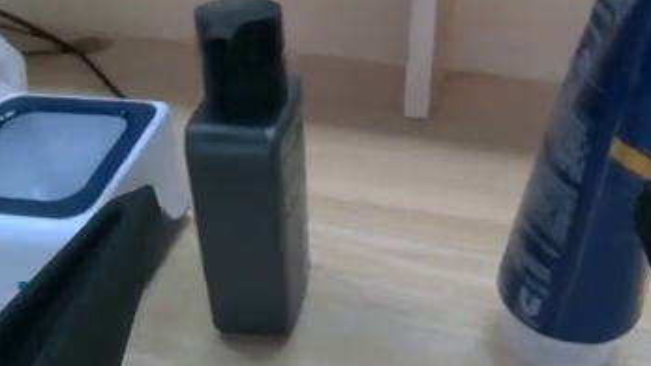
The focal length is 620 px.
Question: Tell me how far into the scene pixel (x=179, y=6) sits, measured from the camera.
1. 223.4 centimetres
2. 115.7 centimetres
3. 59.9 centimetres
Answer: 3. 59.9 centimetres

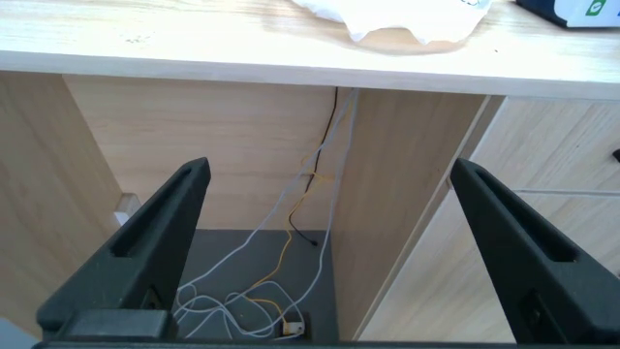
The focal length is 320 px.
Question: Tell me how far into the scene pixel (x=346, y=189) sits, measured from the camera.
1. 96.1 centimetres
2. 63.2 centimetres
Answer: 1. 96.1 centimetres

